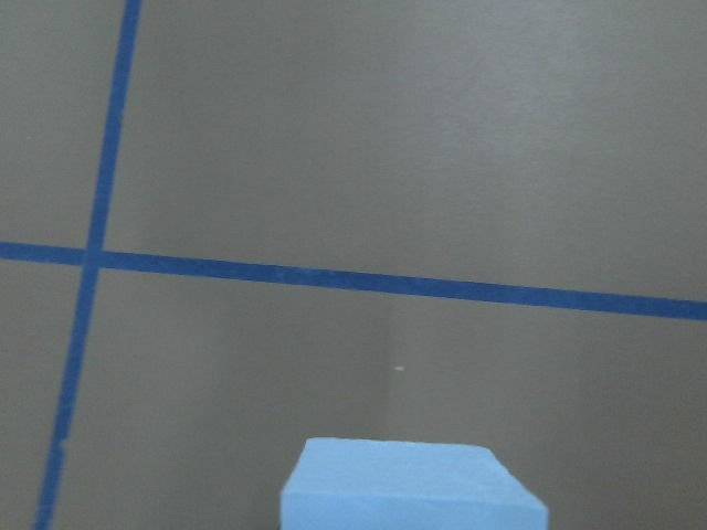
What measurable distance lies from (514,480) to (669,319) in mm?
199

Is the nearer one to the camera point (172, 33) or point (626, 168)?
point (626, 168)

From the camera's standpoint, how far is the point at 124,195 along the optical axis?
0.294 m

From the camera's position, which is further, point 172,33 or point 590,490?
point 172,33

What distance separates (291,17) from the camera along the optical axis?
0.304 m

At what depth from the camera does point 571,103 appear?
0.289 m

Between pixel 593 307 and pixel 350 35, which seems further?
pixel 350 35

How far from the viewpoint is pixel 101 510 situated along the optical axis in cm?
27.5

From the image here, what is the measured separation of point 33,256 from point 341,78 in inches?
8.07

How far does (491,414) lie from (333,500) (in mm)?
179

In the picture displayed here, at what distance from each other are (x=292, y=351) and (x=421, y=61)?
0.182 meters

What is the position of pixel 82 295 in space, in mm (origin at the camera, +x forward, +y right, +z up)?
(288, -154, -18)

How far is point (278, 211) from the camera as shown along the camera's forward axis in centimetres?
28.9

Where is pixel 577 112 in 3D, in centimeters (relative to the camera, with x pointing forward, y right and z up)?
(28.9, 12.7, 8.6)

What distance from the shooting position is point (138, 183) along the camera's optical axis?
294 millimetres

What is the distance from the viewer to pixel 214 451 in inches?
10.85

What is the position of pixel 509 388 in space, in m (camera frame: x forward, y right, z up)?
(0.273, 0.084, -0.067)

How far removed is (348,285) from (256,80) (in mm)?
132

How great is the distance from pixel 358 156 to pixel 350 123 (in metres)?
0.020

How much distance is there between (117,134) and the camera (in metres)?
0.298

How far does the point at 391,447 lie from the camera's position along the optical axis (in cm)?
15.0
